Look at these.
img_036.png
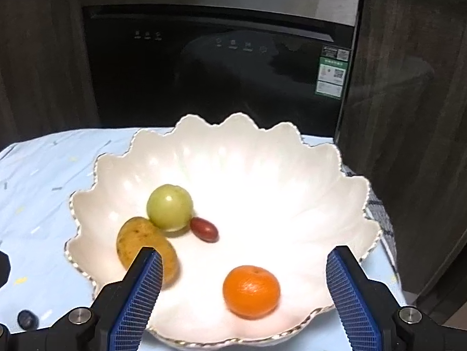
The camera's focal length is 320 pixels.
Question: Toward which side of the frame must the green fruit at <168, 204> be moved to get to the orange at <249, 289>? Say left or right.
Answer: right

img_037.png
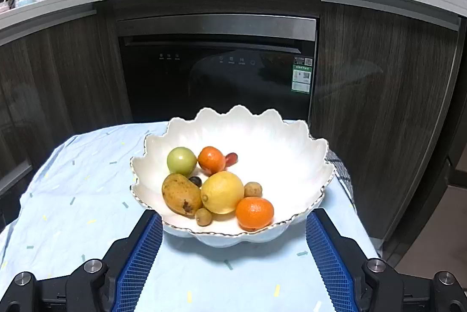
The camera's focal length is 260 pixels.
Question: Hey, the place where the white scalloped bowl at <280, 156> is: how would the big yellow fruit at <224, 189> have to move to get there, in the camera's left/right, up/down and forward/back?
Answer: 8.9 centimetres to the right, then 3.5 centimetres up, then 11.2 centimetres forward

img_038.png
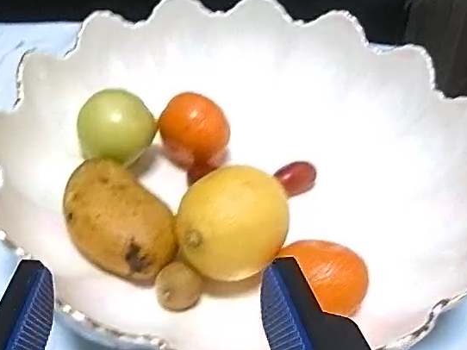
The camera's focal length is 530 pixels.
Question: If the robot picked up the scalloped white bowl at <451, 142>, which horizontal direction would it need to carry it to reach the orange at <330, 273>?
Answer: left

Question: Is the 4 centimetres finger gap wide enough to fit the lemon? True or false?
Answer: false

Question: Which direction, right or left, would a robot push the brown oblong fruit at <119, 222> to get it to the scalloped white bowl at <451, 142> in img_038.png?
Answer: right

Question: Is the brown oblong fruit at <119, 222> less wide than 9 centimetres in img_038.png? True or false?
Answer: true

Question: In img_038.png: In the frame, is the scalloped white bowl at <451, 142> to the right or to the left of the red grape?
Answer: right

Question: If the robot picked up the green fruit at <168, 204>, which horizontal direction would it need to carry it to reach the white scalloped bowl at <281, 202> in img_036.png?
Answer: right

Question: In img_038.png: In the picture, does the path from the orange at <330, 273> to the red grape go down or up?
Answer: up

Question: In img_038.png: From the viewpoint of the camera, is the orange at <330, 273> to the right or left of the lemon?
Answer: right

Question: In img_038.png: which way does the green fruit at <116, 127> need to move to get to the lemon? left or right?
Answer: right

